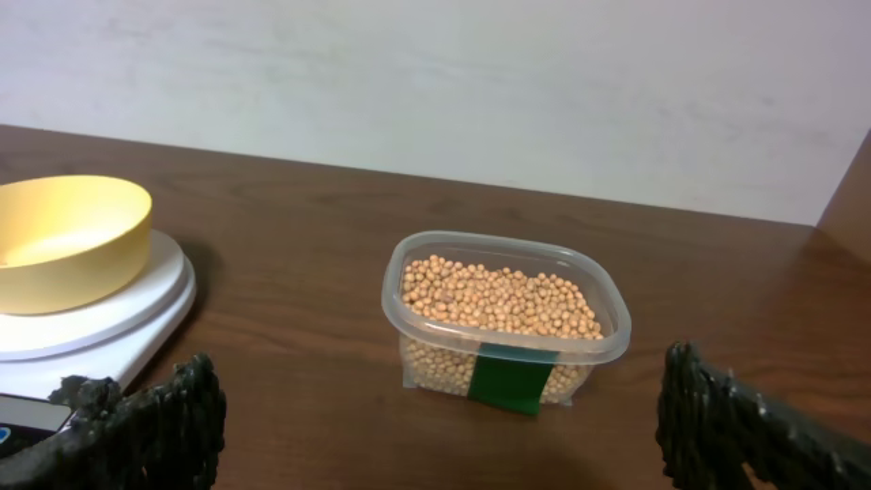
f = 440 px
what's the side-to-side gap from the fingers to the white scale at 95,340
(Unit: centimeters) I'd say 20.6 centimeters to the left.
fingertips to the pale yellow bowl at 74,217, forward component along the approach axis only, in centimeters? Approximately 22.8 centimeters.
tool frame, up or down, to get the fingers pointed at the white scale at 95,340 To aim directly at the white scale at 95,340, the end effector must shift, in its own frame, down.
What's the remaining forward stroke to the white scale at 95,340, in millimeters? 145 millimeters along the approach axis.
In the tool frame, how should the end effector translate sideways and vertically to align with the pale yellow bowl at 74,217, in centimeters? The in-plane displacement from the gripper axis to the pale yellow bowl at 74,217 amounts to 26.6 centimeters to the left and 4.5 centimeters down.
